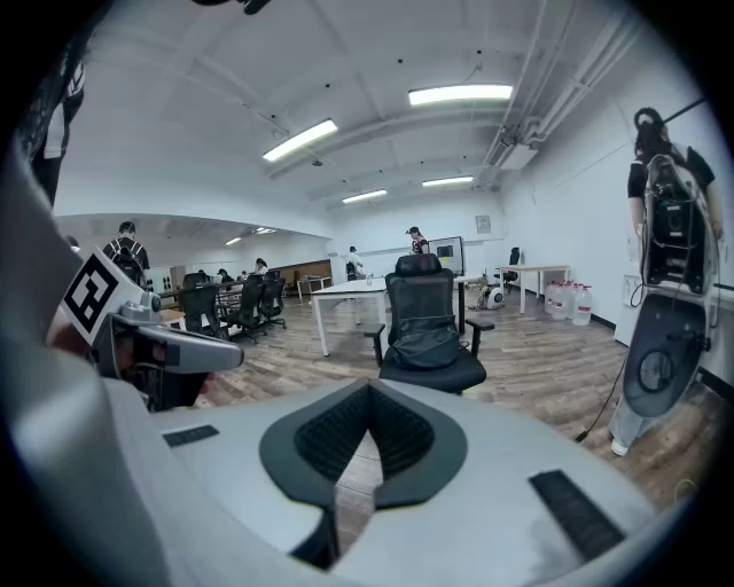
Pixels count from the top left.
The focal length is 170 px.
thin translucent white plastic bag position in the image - Not visible
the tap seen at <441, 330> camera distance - Not in view
